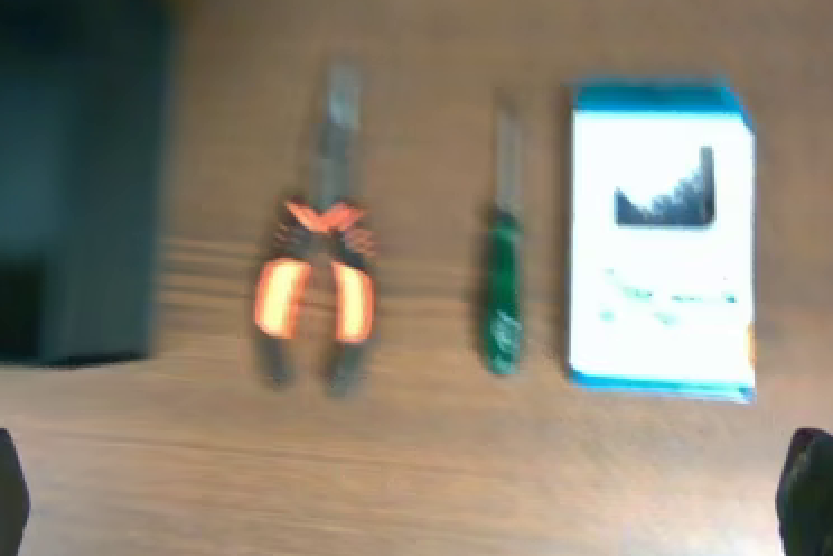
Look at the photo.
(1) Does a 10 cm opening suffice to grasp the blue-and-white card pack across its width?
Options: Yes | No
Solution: Yes
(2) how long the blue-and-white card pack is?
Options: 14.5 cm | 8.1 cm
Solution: 14.5 cm
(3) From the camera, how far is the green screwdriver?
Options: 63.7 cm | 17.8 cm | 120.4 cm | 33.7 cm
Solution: 33.7 cm
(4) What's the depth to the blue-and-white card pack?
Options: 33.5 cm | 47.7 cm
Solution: 33.5 cm
